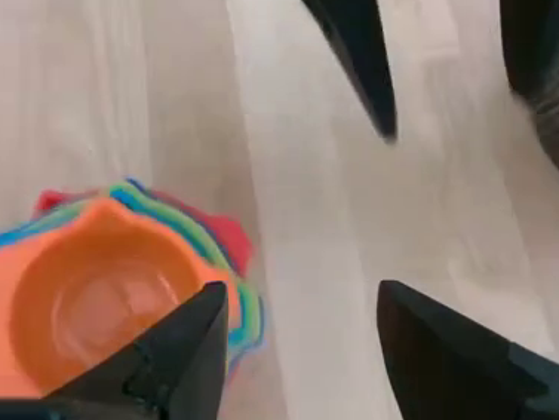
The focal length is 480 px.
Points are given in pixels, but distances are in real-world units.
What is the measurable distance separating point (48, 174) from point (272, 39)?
0.448ft

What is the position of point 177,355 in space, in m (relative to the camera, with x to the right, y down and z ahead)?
(-0.015, 0.021, 0.068)

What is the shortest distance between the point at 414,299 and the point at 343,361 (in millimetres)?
133

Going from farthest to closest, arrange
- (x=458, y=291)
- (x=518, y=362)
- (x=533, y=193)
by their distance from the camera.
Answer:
(x=533, y=193), (x=458, y=291), (x=518, y=362)

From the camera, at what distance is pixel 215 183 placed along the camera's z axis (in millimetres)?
229

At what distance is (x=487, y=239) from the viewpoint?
0.842ft

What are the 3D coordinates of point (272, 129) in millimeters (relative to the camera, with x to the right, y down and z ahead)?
(-4, -41, 246)

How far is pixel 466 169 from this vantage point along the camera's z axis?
0.879 feet

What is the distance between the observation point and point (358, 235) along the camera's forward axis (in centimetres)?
23.9

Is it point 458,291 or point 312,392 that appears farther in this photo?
point 458,291

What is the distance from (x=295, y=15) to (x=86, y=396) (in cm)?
25.6

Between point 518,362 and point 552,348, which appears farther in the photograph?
point 552,348

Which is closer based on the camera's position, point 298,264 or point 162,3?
point 298,264

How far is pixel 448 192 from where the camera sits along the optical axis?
0.260m

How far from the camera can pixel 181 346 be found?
7.2 centimetres

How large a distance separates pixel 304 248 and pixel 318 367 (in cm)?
5.4

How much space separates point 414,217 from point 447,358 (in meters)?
0.182

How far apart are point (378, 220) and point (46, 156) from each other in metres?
0.161

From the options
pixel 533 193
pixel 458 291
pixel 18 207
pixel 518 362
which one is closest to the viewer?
pixel 518 362

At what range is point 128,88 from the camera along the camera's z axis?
0.766ft

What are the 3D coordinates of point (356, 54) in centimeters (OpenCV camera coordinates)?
(2.3, -4.7, 14.8)

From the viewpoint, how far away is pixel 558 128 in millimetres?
274

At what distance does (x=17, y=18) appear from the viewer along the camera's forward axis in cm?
23.0
